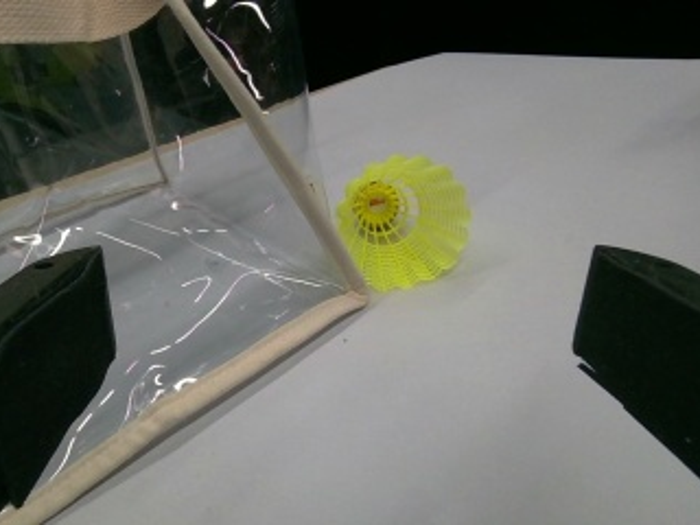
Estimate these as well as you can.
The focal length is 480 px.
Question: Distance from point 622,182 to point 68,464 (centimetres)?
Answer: about 32.6 centimetres

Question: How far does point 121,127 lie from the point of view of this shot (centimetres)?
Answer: about 34.4 centimetres

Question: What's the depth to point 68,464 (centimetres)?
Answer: about 15.1 centimetres

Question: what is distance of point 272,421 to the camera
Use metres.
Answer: about 0.171 metres

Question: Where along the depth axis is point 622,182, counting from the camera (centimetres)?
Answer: about 30.7 centimetres

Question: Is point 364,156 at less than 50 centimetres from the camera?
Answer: yes

